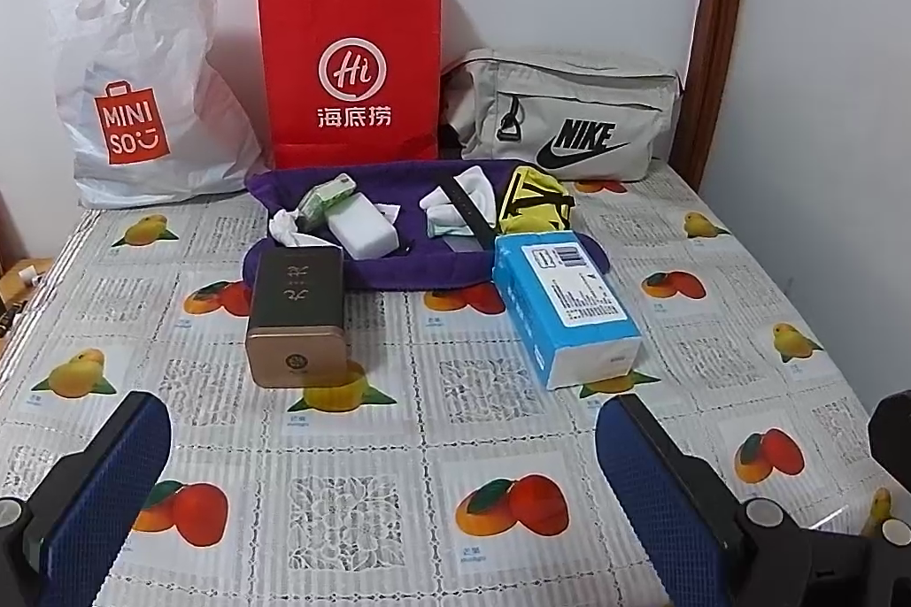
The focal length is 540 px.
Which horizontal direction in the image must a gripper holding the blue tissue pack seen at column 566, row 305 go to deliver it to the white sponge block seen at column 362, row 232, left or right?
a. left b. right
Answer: a
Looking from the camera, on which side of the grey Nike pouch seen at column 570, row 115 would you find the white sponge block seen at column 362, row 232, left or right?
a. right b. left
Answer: b
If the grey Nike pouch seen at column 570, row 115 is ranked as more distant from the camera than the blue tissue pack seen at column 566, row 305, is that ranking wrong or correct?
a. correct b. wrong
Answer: a
